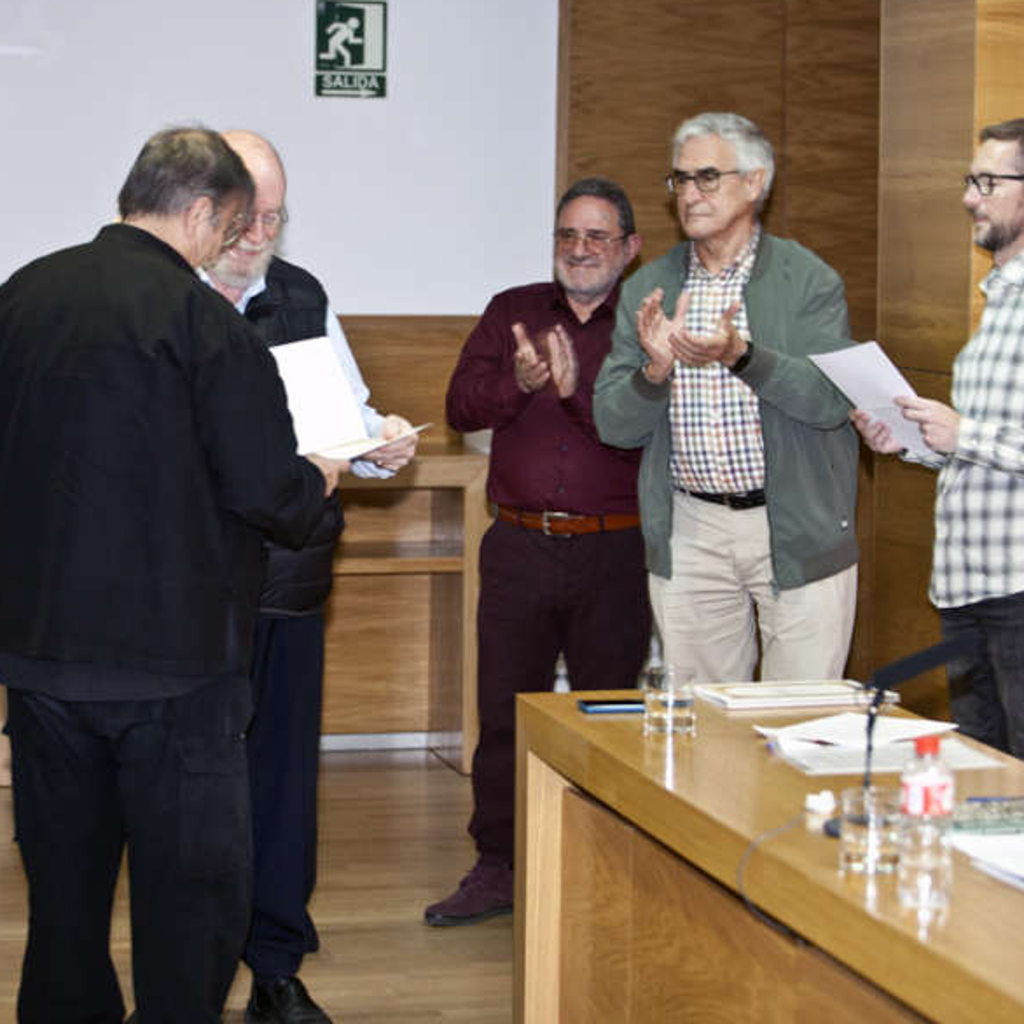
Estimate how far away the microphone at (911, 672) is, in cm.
223.4
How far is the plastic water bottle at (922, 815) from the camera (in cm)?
210.5
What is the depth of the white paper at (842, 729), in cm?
277.3
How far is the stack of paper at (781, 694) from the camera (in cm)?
304.9
